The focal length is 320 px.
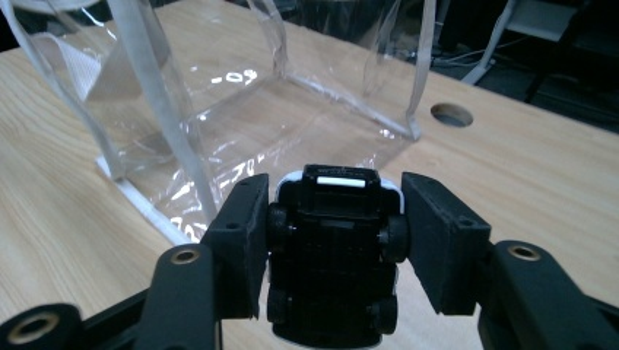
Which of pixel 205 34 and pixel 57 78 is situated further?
pixel 205 34

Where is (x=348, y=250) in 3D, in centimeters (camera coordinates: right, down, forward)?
(1.1, 2.2, 9.2)

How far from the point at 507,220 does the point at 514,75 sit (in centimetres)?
181.9

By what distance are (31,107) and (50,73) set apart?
185 millimetres

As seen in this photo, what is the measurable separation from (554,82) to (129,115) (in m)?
2.06

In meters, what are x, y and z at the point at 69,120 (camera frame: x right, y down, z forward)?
(-0.262, -0.060, 0.344)

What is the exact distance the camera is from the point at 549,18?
142.9 cm

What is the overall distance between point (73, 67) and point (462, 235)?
0.27 meters

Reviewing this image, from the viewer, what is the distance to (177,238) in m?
0.24

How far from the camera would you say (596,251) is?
25.1cm

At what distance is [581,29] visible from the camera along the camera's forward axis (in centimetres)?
113.5

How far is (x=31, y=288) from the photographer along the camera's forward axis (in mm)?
217

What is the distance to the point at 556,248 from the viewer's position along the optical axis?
25.1 cm

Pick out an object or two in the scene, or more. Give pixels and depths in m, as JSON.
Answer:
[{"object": "toy car", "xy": [332, 255], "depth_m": 0.093}]

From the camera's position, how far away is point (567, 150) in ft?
1.10

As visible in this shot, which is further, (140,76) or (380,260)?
(140,76)

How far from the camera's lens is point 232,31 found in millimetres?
507

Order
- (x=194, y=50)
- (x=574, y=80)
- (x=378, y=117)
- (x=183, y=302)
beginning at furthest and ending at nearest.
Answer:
(x=574, y=80)
(x=194, y=50)
(x=378, y=117)
(x=183, y=302)
